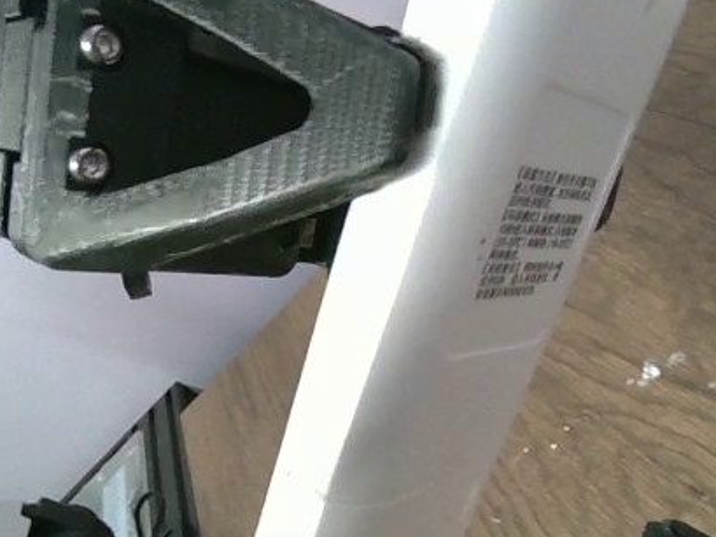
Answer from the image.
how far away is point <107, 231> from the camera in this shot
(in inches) approx. 4.6 in
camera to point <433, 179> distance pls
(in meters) approx. 0.093 m
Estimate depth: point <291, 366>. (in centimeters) approx. 60.9 cm
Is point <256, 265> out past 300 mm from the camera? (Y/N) N
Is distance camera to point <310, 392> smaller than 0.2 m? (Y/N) Y
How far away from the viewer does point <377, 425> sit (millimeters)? approx. 104 mm
